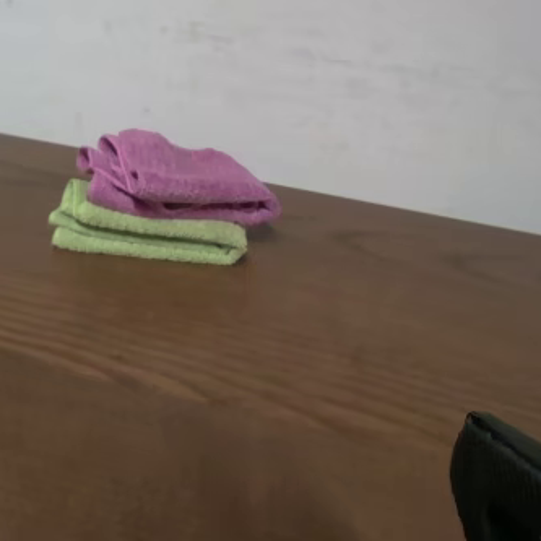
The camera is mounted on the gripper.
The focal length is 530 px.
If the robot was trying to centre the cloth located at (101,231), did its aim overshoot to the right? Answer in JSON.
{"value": "yes"}
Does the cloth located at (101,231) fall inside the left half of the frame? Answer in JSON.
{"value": "yes"}
